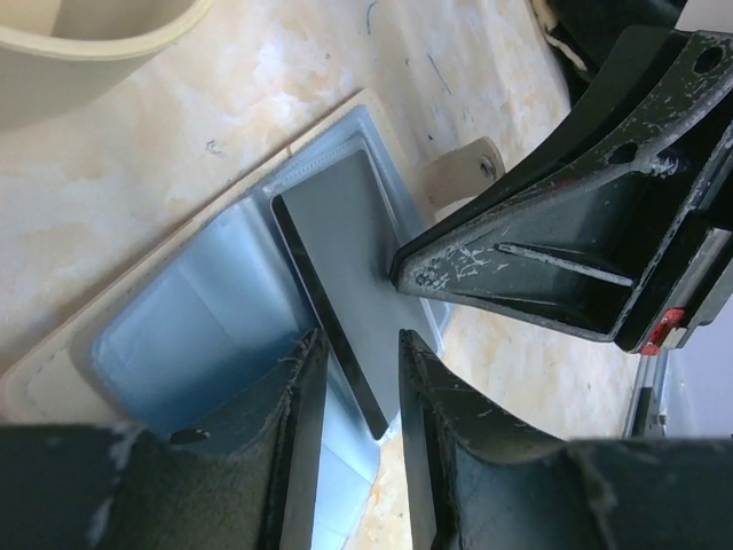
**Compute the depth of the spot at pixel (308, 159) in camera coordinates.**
approx. 16.0 centimetres

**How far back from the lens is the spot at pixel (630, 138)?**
approx. 15.1 centimetres

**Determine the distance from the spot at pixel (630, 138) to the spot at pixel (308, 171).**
approx. 10.0 centimetres

